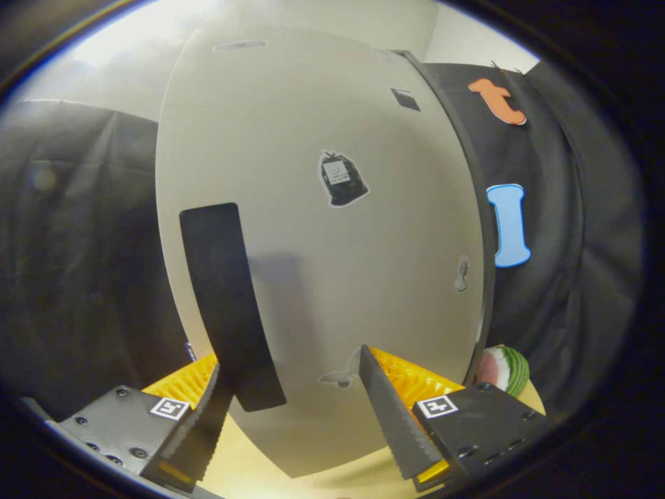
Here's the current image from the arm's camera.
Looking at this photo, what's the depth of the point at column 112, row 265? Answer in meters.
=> 0.54 m from the camera.
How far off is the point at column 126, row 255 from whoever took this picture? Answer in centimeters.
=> That's 60 cm.
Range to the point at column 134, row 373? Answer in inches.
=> 20 in.
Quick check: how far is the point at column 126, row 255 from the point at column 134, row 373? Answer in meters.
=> About 0.52 m.
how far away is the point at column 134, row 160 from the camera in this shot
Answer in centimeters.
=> Close to 64 cm.
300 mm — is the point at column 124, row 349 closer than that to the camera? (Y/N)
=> N
